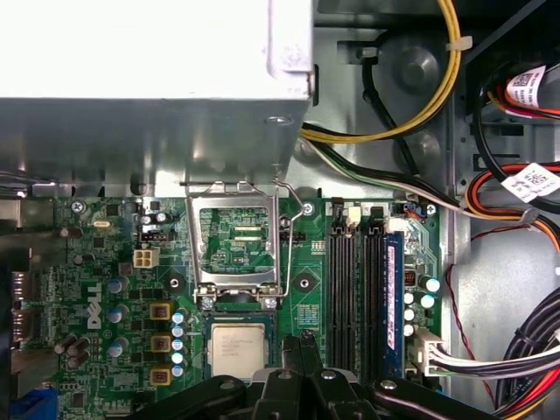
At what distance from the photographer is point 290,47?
61 mm

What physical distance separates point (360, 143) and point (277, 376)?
15.4 centimetres

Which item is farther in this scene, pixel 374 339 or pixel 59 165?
pixel 374 339

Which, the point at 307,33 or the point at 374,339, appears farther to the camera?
the point at 374,339

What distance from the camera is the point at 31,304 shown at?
19.9 cm

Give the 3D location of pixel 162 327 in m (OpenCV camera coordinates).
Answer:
(-0.069, 0.066, 0.200)

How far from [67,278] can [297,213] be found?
0.139 m

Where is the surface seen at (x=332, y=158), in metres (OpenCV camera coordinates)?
(0.030, -0.031, 0.194)

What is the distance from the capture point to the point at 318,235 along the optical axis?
0.204 metres

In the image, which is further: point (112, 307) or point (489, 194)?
point (112, 307)

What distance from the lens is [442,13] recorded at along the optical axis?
7.91 inches

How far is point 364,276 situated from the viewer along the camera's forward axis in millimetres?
199

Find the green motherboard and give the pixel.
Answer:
[115,263]

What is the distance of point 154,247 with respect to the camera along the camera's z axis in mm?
202

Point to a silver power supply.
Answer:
(132, 52)

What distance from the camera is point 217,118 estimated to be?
0.074 m

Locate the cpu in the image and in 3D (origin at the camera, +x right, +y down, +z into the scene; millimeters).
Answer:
[238, 349], at (-24, 77, 196)

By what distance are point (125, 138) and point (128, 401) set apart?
174 millimetres

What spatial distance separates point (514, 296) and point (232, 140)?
0.722ft

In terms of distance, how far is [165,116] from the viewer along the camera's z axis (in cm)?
7.3
